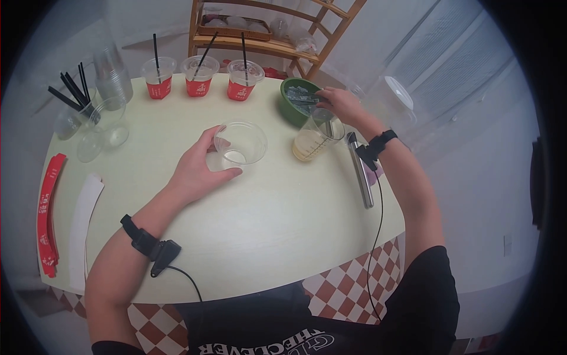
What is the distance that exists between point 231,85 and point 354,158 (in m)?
0.41

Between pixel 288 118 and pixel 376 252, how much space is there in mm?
1352

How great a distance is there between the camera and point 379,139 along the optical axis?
336 millimetres

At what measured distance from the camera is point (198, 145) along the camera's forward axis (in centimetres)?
30.3

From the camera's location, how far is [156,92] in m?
0.35

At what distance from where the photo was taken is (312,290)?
1.01 m

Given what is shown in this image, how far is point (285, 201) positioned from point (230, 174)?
0.14 metres

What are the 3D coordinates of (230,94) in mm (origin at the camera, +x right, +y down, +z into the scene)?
(-98, -237, 435)

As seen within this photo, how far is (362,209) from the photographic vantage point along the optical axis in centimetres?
45.9

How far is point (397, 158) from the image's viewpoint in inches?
11.74

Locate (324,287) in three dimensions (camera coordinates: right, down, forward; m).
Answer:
(0.386, 0.705, 1.041)

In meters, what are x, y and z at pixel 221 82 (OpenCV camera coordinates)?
(-0.130, -0.287, 0.447)

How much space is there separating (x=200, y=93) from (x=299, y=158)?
0.31m

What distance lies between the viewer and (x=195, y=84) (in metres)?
0.38

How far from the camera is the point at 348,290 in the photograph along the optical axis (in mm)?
1065

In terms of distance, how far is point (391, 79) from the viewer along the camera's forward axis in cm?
37.8

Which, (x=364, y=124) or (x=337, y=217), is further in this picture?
(x=337, y=217)

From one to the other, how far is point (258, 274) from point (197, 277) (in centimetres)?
11.8

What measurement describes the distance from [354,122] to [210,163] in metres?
0.34
